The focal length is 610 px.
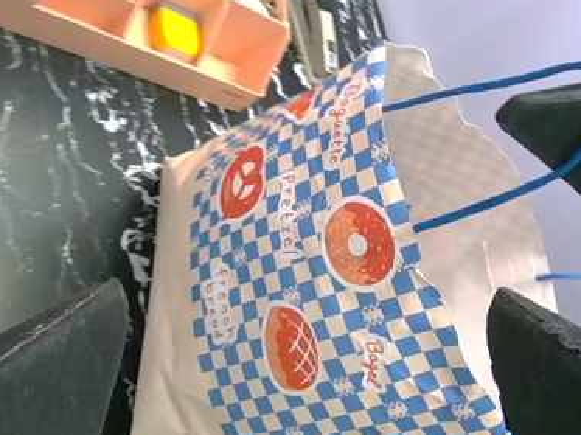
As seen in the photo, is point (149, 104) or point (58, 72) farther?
point (149, 104)

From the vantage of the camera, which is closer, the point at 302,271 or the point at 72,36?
the point at 302,271

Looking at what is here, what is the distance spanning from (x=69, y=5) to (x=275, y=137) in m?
0.258

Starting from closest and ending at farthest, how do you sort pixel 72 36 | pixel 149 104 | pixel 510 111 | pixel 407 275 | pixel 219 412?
pixel 510 111 < pixel 407 275 < pixel 219 412 < pixel 72 36 < pixel 149 104

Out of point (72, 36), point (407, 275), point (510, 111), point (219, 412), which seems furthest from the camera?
point (72, 36)

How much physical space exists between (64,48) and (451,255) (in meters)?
0.386

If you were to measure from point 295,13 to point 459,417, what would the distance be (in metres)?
0.606

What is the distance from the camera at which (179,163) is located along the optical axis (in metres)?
0.503

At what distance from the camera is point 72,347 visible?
4.58 inches

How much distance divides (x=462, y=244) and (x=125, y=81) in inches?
13.64

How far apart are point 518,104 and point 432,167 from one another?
0.980ft

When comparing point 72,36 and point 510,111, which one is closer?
point 510,111

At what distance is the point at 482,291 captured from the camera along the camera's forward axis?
1.672 ft

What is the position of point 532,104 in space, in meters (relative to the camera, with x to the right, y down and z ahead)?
(0.095, -0.044, 0.236)

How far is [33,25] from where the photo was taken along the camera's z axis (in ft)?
1.665

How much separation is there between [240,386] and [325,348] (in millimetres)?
76

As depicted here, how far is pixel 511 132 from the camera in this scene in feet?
0.802

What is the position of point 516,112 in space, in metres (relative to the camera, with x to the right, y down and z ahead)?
(0.089, -0.041, 0.237)

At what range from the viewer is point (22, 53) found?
51.3 centimetres

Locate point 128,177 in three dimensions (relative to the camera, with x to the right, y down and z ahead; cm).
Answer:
(-14.5, -3.5, 55.0)

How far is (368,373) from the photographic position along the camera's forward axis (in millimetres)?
331

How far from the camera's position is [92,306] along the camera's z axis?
0.127 metres

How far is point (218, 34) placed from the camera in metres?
0.637
